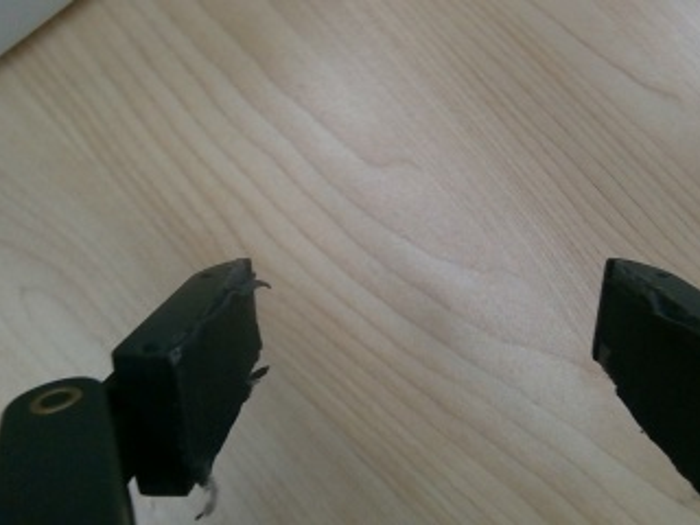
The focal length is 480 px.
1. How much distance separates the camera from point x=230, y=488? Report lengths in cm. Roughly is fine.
About 16 centimeters
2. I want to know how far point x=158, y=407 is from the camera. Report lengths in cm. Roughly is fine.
About 7 centimeters
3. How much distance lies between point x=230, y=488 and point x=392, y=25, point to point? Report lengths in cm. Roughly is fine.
About 17 centimeters
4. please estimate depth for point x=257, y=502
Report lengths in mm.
About 161 millimeters
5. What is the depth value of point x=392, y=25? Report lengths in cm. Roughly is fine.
About 18 centimeters
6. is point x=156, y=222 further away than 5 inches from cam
Yep
